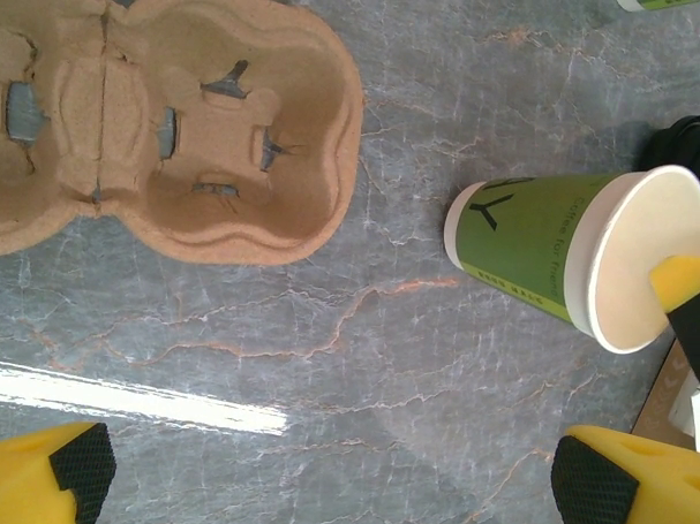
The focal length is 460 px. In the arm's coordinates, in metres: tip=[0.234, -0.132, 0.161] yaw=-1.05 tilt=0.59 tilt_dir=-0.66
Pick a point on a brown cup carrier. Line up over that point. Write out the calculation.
Brown cup carrier: pixel (202, 120)
Where the gripper would land: (170, 288)
Offset right in the image ≈ 0.021 m
Offset up in the image ≈ 0.079 m
Image right, in the arm's axes = (cos(yaw), sin(yaw)) = (cos(-1.05), sin(-1.05)) = (0.498, -0.867)
Image up, in the arm's axes = (-sin(yaw), cos(yaw)) = (0.867, 0.498)
Move = offset right × image right + offset up × image up = 0.021 × (0.498, -0.867) + 0.079 × (0.867, 0.498) = (0.079, 0.021) m
Target = tip + move = (0.234, -0.132) + (0.079, 0.021) = (0.313, -0.111) m
Distance to move = √(0.079² + 0.021²) = 0.082 m
Already lined up (within 0.02 m)? 0.082 ≥ 0.02, so no
